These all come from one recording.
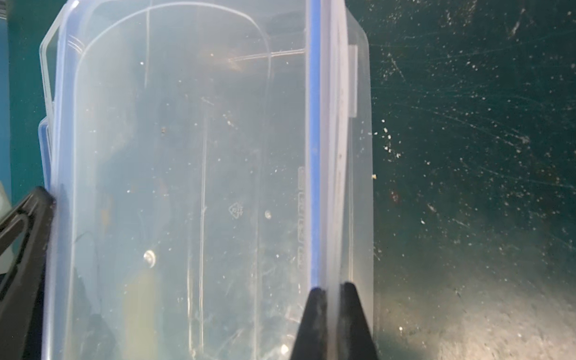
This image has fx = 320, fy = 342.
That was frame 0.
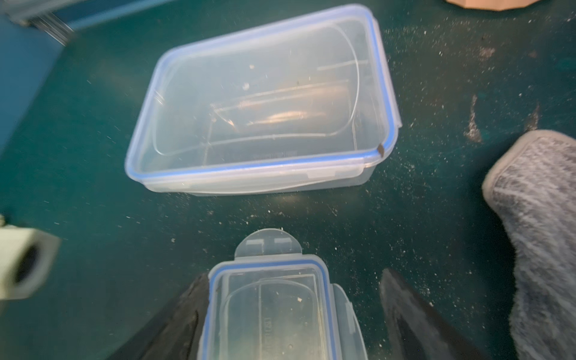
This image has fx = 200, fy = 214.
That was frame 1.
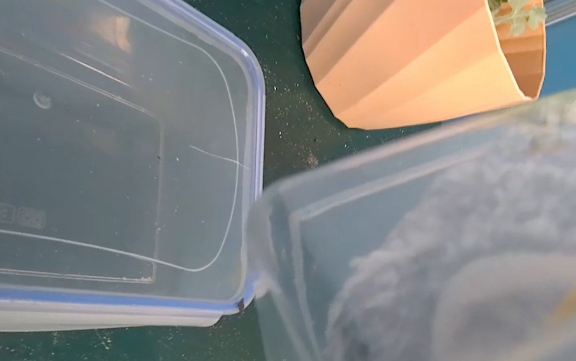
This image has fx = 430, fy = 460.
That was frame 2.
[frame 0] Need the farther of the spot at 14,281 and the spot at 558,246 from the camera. The spot at 14,281.
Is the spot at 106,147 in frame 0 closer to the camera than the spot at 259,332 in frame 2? Yep.
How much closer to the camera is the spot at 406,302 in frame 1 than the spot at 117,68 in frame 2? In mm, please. 228mm.
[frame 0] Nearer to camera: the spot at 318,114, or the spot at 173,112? The spot at 318,114.
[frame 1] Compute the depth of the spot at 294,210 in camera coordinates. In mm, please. 226mm.
